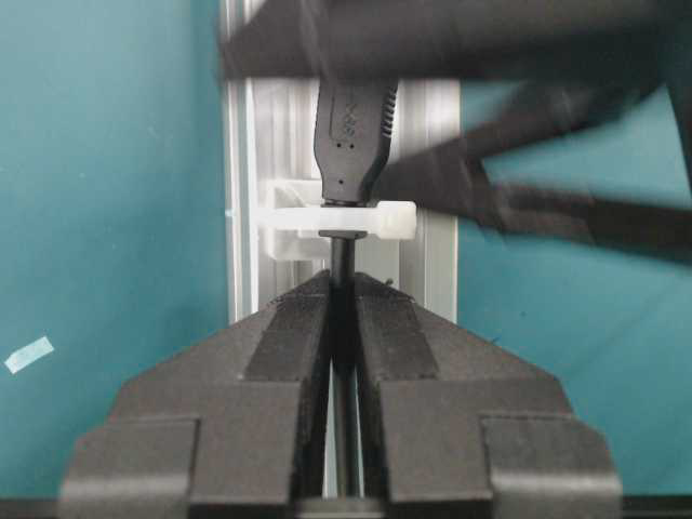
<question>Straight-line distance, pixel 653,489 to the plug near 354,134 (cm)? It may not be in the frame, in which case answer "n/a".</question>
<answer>Approximately 20.3 centimetres.</answer>
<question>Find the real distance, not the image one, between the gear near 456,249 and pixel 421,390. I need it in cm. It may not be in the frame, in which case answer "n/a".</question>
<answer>n/a</answer>
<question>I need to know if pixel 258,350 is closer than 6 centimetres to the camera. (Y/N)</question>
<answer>N.</answer>
